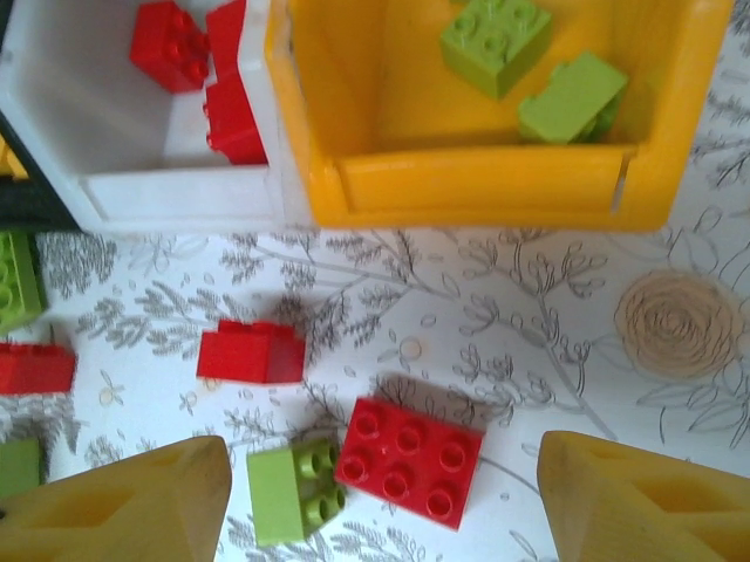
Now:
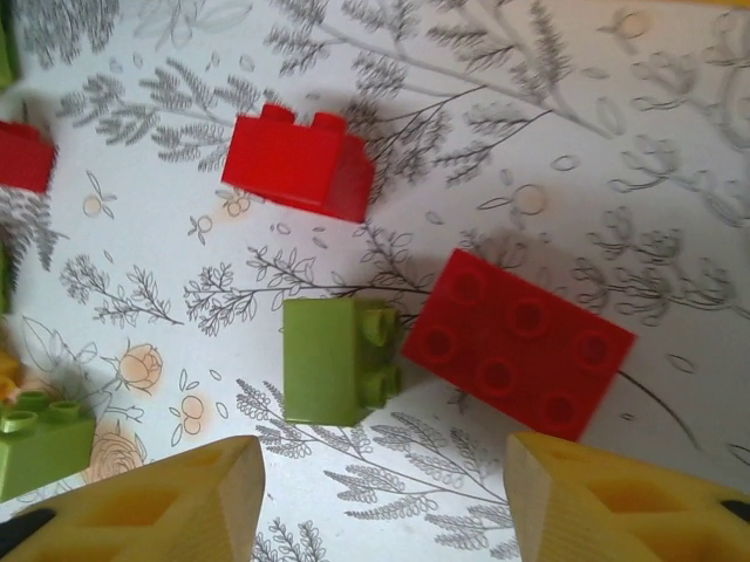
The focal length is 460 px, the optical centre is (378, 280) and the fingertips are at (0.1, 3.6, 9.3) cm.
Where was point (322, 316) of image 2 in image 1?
[272, 462]
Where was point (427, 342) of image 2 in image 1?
[347, 468]
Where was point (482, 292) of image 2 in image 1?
[376, 427]
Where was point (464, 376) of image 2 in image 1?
[376, 489]
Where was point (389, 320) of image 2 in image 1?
[321, 455]
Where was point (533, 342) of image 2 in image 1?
[415, 457]
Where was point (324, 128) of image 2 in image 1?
[258, 333]
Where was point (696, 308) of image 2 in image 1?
[531, 408]
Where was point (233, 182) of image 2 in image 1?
[204, 374]
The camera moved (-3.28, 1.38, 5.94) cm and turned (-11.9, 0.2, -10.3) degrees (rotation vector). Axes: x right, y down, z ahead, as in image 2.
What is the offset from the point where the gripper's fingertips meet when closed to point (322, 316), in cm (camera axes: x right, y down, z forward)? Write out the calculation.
Same point in image 1: (272, 462)
Lens distortion: small
Without the rotation = (272, 462) rotated by (11.9, -0.2, 10.3) degrees = (255, 339)
Shift in x = 255 - 322 = -67 px
Pixels from centre = 255 - 378 = -123 px
Depth = (focal length * move right - pixels from centre * move ahead) / shift = (460 * (-3.28) - (-123) * 5.94) / (-67) = (-1508.8 - (-730.62)) / (-67) = -778.18 / (-67) = 11.6 cm
Right of the camera = (x - centre x) * depth / focal length = (322 - 378) * 11.6 / 460 = -1.4 cm
Down from the camera = (y - centre y) * depth / focal length = (316 - 280) * 11.6 / 460 = 0.9 cm
From the fingertips = (right, down, depth) - fingertips = (-1.4, 0.9, 11.6) - (0.1, 3.6, 9.3) = (-1.5, -2.7, 2.3) cm
Between the fingers? no
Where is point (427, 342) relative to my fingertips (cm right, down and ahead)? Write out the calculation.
Same point in image 1: (347, 468)
Lens distortion: small
Without the rotation = (347, 468) rotated by (11.9, -0.2, 10.3) degrees = (324, 356)
Shift in x = 324 - 427 = -103 px
Pixels from centre = 324 - 378 = -54 px
Depth = (focal length * move right - pixels from centre * move ahead) / shift = (460 * (-3.28) - (-54) * 5.94) / (-103) = (-1508.8 - (-320.76)) / (-103) = -1188.04 / (-103) = 11.5 cm
Right of the camera = (x - centre x) * depth / focal length = (427 - 378) * 11.5 / 460 = 1.2 cm
Down from the camera = (y - centre y) * depth / focal length = (342 - 280) * 11.5 / 460 = 1.6 cm
From the fingertips = (right, down, depth) - fingertips = (1.2, 1.6, 11.5) - (0.1, 3.6, 9.3) = (1.1, -2.0, 2.2) cm
Between the fingers? no
